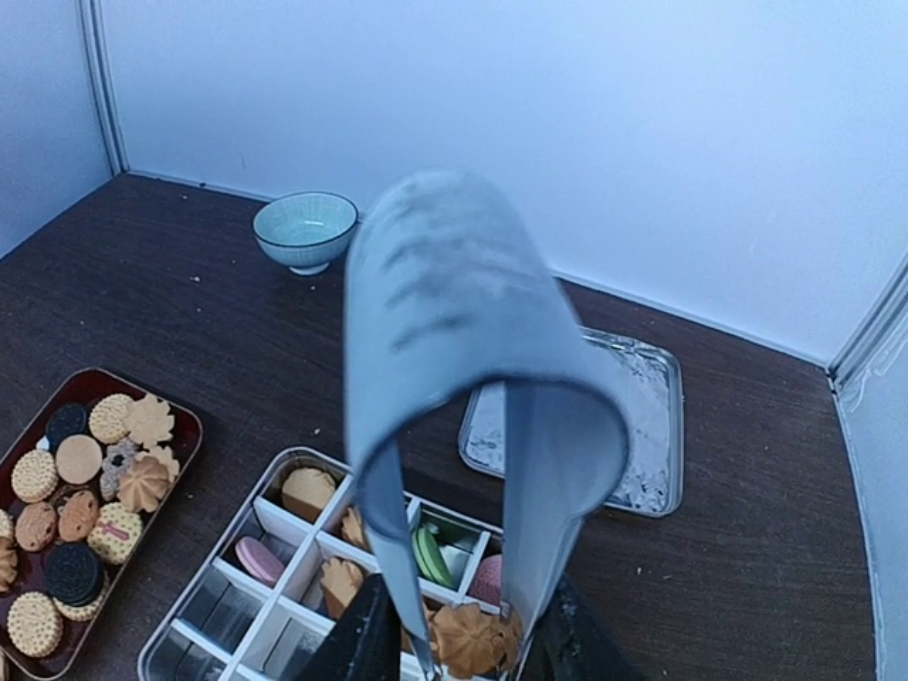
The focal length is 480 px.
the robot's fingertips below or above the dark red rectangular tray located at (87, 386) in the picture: Below.
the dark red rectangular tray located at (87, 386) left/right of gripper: Left.
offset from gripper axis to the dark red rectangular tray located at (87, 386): Left by 34 centimeters; down by 9 centimeters.
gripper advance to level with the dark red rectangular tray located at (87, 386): 23 centimeters.
